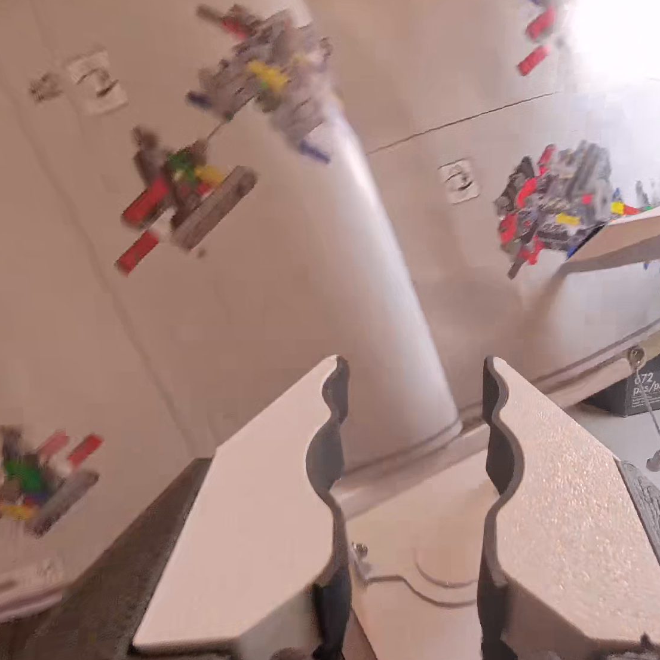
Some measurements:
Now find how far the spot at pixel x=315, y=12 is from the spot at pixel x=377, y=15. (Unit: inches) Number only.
1.0
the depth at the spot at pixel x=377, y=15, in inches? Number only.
8.5
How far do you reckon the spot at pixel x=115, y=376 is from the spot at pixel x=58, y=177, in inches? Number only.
2.7
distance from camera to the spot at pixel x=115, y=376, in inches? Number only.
7.7
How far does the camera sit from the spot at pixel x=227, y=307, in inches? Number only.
7.8
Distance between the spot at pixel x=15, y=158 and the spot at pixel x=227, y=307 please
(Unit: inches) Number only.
3.2
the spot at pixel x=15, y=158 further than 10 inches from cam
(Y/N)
N
